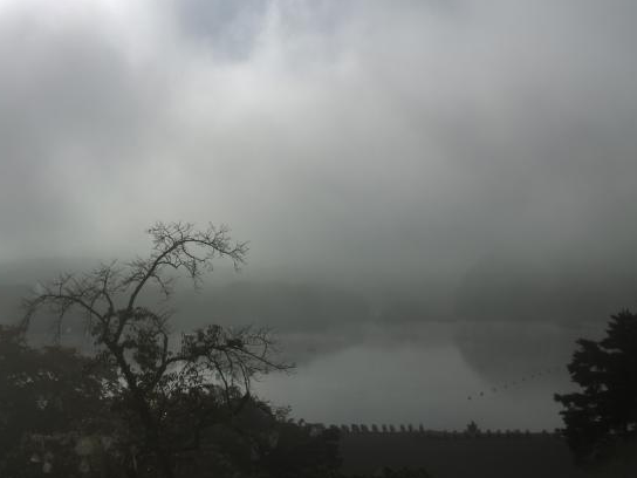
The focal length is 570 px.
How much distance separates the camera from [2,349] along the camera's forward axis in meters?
30.1

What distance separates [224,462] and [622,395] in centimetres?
2096

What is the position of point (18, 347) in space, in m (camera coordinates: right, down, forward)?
(-16.27, 5.88, 30.35)

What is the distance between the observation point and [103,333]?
33.6 ft

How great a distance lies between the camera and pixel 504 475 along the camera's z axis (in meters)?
33.1

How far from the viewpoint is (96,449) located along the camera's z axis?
17.6 m

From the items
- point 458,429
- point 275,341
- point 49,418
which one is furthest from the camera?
point 458,429

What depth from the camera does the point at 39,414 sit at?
27942mm

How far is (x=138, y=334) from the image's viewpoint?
10.9 metres

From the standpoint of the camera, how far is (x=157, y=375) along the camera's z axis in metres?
10.7

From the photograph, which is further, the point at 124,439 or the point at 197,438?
the point at 124,439

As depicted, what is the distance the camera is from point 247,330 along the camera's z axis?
34.3 ft

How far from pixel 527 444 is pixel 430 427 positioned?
132 feet

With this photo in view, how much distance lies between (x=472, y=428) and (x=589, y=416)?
1669 cm

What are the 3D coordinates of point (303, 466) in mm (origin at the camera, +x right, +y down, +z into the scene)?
(-644, 9907, 24608)

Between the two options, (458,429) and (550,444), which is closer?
(550,444)

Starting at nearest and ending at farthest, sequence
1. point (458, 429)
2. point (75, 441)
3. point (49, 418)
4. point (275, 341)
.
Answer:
point (275, 341) → point (75, 441) → point (49, 418) → point (458, 429)

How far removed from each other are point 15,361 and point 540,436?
3523cm

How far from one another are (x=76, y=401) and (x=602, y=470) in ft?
86.1

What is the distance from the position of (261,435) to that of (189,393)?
12.5 meters

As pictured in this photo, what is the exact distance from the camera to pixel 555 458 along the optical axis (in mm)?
35658

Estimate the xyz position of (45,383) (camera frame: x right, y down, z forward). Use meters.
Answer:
(-14.34, 7.59, 29.41)
